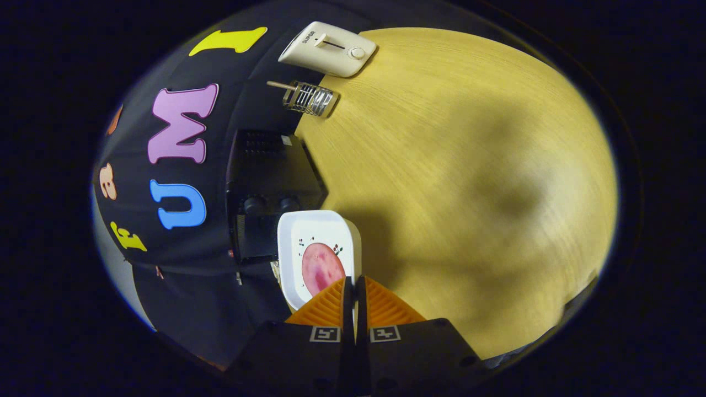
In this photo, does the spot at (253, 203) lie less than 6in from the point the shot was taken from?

no

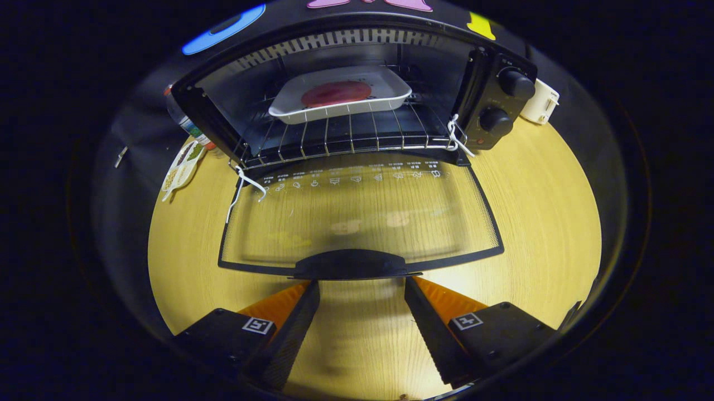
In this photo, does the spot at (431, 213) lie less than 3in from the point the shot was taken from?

no

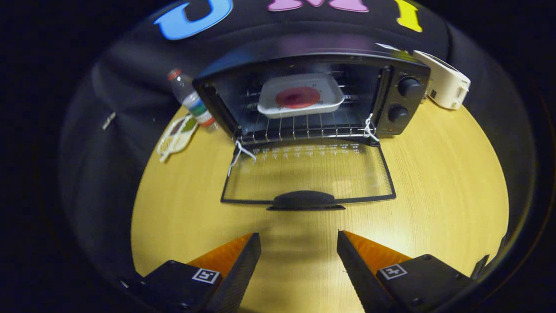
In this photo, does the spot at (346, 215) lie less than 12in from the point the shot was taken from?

yes

